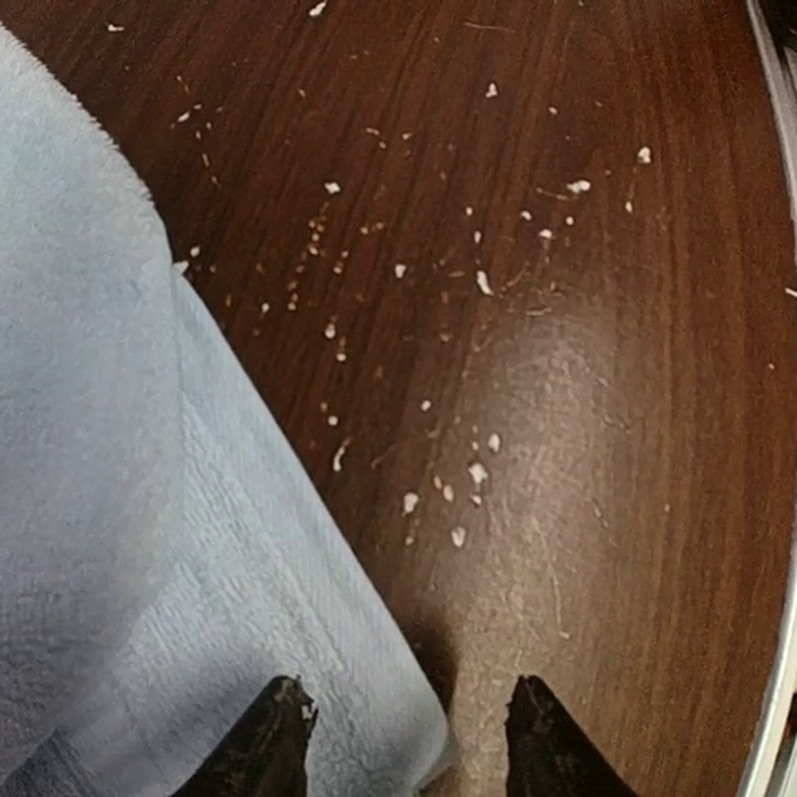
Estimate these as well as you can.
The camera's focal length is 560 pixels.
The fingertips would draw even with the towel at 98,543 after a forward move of 0.01 m.
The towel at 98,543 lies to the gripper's left.
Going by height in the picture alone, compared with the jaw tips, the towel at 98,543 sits higher.
